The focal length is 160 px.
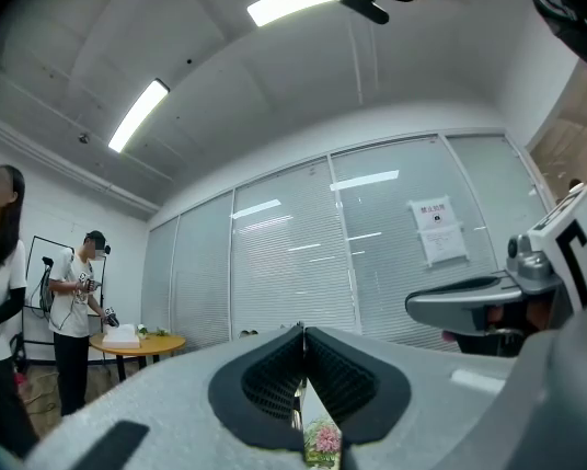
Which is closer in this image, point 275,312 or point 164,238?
point 275,312

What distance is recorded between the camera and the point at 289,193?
1.53m

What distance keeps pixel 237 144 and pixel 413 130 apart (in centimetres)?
218.8

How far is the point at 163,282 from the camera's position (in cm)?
196.4

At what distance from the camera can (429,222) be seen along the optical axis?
3.224 feet

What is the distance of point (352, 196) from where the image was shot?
1290 mm

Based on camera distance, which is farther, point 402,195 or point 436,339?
point 402,195

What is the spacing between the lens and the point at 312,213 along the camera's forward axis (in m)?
1.38

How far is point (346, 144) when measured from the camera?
146.6 cm

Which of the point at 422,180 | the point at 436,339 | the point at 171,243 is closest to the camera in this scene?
the point at 436,339

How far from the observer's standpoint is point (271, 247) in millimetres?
1426

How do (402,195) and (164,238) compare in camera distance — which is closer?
(402,195)

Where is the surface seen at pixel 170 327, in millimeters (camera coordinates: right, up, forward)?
(-1598, -1149, 1676)

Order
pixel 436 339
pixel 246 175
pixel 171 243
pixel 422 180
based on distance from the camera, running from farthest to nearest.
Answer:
pixel 171 243 > pixel 246 175 > pixel 422 180 > pixel 436 339

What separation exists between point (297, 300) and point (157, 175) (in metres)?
3.40

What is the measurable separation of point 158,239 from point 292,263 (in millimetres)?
2506

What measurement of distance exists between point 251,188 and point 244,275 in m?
0.92

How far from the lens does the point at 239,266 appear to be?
1496mm

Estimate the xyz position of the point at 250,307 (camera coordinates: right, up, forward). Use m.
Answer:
(-0.376, -0.616, 1.322)

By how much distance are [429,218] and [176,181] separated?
3620 mm

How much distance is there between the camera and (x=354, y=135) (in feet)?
4.82

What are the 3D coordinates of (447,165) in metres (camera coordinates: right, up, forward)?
(1.293, 0.615, 1.035)

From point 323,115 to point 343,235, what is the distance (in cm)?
151.2
